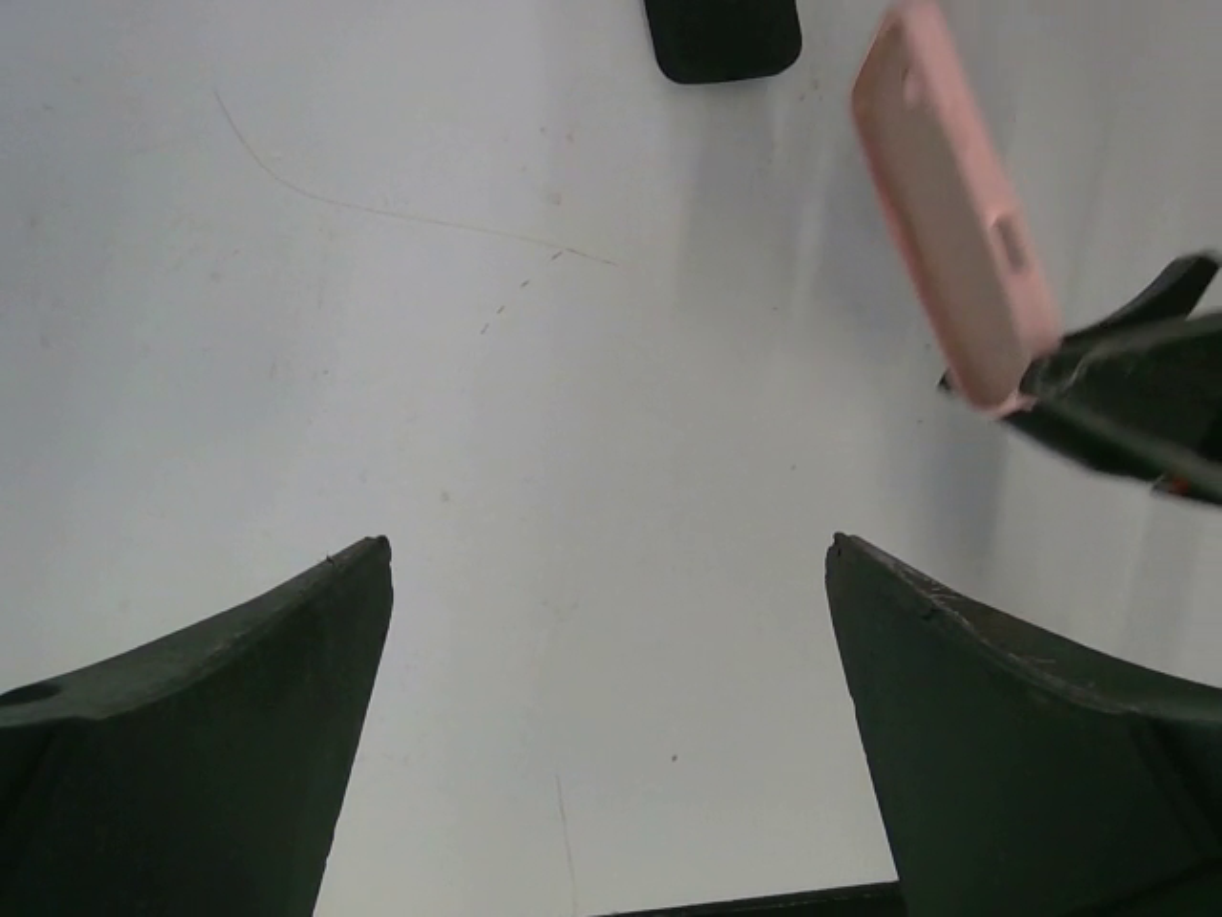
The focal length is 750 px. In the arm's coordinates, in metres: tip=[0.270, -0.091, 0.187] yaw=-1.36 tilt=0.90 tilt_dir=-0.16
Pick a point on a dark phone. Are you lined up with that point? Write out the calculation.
Dark phone: at (707, 39)
Going straight down, the gripper lands at: (429, 480)
Gap right in the image ≈ 0.126 m
Gap up in the image ≈ 0.195 m
Image right, in the arm's axes = (cos(yaw), sin(yaw)) = (cos(-1.36), sin(-1.36)) = (0.209, -0.978)
Image up, in the arm's axes = (-sin(yaw), cos(yaw)) = (0.978, 0.209)
Move = gap right · image right + gap up · image up = 0.126 · (0.209, -0.978) + 0.195 · (0.978, 0.209) = (0.217, -0.082) m
Target = tip + move = (0.270, -0.091) + (0.217, -0.082) = (0.487, -0.173) m
Distance to move = √(0.217² + (-0.082)²) = 0.232 m
Lined up (within 0.02 m)? 0.232 ≥ 0.02, so no
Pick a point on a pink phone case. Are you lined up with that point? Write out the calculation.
Pink phone case: at (948, 199)
Going straight down, the gripper lands at: (429, 480)
Gap right in the image ≈ 0.171 m
Gap up in the image ≈ 0.105 m
Image right, in the arm's axes = (cos(yaw), sin(yaw)) = (cos(-1.36), sin(-1.36)) = (0.209, -0.978)
Image up, in the arm's axes = (-sin(yaw), cos(yaw)) = (0.978, 0.209)
Move = gap right · image right + gap up · image up = 0.171 · (0.209, -0.978) + 0.105 · (0.978, 0.209) = (0.138, -0.145) m
Target = tip + move = (0.270, -0.091) + (0.138, -0.145) = (0.408, -0.236) m
Distance to move = √(0.138² + (-0.145)²) = 0.200 m
Lined up (within 0.02 m)? 0.200 ≥ 0.02, so no
